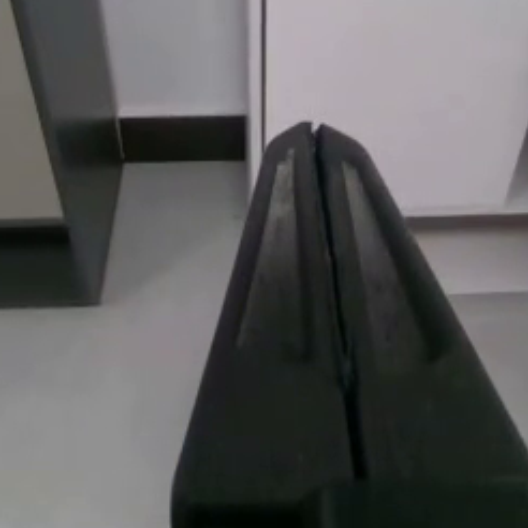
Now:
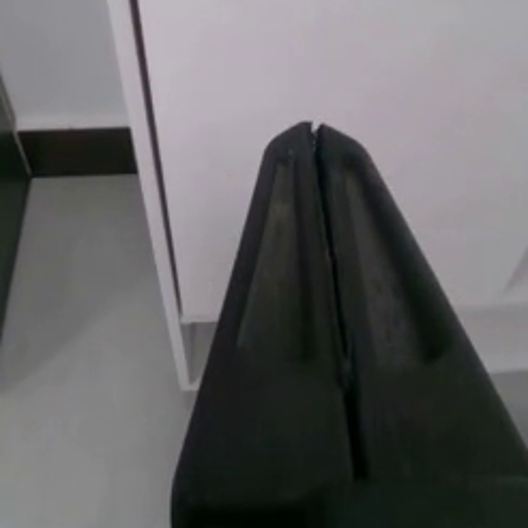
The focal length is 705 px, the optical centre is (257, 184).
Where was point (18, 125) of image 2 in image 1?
[119, 112]
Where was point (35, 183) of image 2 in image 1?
[126, 167]
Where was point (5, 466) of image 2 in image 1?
[116, 355]
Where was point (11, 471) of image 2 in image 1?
[121, 358]
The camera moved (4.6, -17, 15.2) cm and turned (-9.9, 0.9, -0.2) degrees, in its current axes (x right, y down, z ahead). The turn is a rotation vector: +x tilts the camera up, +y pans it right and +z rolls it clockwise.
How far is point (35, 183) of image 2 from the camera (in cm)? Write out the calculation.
Same point in image 1: (126, 167)
Lens distortion: small
With the camera's turn undone = (126, 167) rotated by (9.9, -0.9, 0.2) degrees = (112, 43)
Shift in y = 43 - 183 = -140 px
Pixels from centre = 43 - 184 = -141 px
Depth = (focal length · move down - pixels from centre · move ahead) / shift = (705 · (-17) - (-141) · 15.2) / (-140) = (-11985 - (-2143.2)) / (-140) = -9841.8 / (-140) = 70.3 cm
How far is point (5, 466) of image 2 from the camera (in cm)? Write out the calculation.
Same point in image 1: (116, 355)
Lens distortion: small
With the camera's turn undone = (116, 355) rotated by (9.9, -0.9, 0.2) degrees = (108, 230)
Shift in y = 230 - 466 = -236 px
Pixels from centre = 230 - 184 = 46 px
Depth = (focal length · move down - pixels from centre · move ahead) / shift = (705 · (-17) - 46 · 15.2) / (-236) = (-11985 - 699.2) / (-236) = -12684.2 / (-236) = 53.7 cm
